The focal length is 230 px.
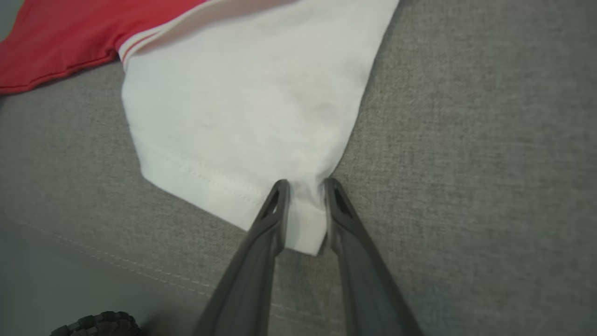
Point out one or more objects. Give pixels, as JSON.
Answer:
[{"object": "dark tyre tread", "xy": [93, 325]}]

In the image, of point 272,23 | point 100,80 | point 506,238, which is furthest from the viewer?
point 100,80

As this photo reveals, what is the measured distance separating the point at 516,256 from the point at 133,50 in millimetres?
197

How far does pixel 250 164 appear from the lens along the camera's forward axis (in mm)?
103

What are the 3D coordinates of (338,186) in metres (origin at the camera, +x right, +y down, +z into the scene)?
(0.015, 0.007, 0.087)

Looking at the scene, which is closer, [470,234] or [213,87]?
[470,234]

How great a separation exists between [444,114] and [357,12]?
5.7 cm

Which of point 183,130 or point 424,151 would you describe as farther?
point 183,130

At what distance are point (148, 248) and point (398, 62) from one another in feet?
0.485

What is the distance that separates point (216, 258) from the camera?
0.343 ft

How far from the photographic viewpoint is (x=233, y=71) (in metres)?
0.113

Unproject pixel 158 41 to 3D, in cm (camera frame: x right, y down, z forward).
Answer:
(-7.7, -6.9, 12.6)

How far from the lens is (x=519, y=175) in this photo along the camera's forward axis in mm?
75

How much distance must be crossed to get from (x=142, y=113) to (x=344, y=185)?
0.112m

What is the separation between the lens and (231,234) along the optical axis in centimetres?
10.3

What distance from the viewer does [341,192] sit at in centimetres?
8.4

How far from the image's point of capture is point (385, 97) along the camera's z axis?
93 mm

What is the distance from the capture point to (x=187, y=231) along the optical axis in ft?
0.359
